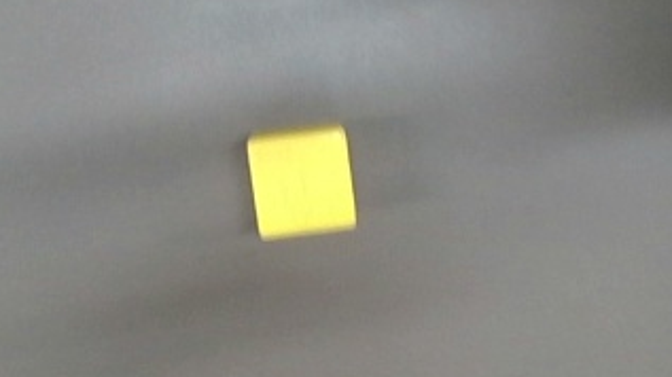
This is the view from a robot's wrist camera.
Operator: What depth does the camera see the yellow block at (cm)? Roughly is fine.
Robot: 41 cm
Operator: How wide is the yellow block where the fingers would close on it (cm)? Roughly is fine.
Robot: 5 cm
